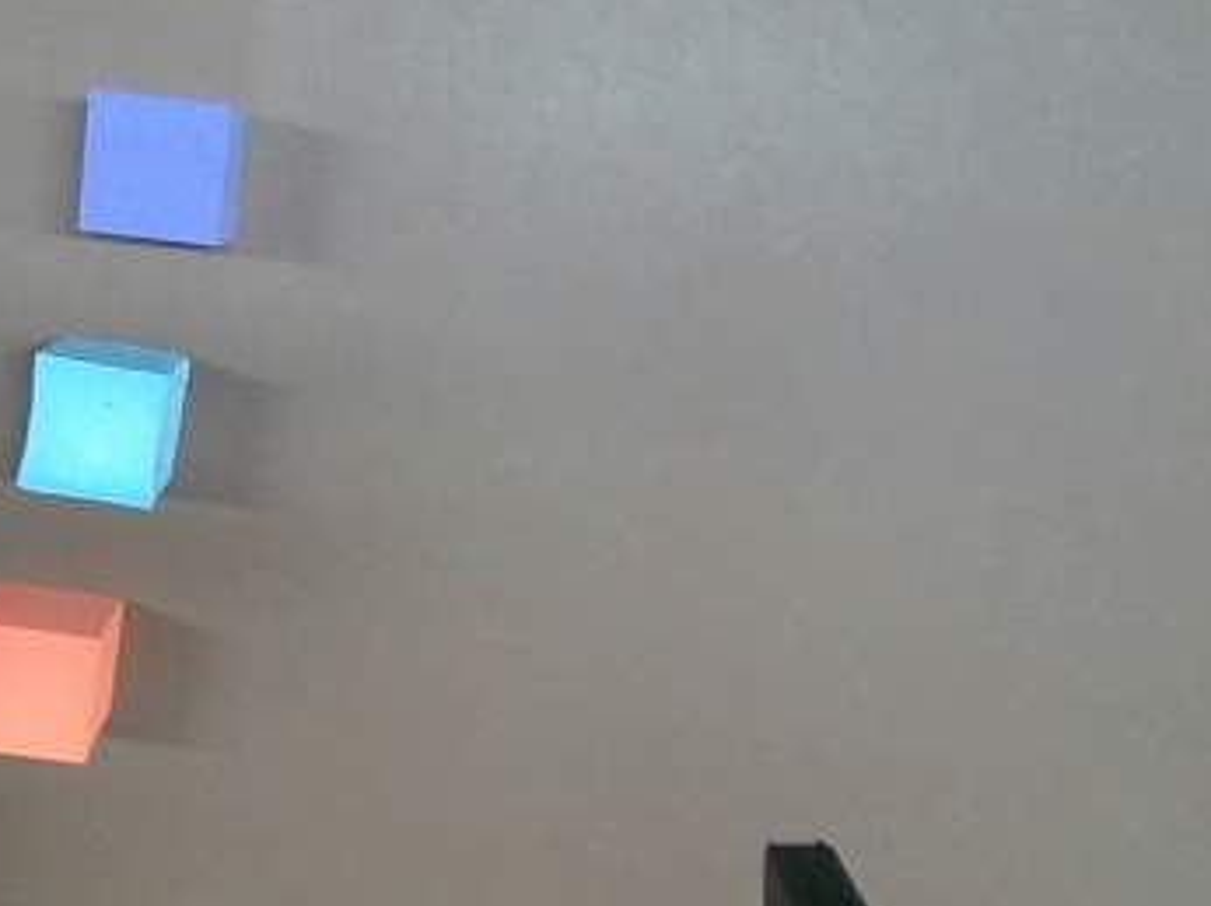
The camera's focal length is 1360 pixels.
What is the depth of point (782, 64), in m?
0.626
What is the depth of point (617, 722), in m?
0.677
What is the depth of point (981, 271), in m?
0.645
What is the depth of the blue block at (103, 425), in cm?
60.1
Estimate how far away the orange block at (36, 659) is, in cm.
63.1
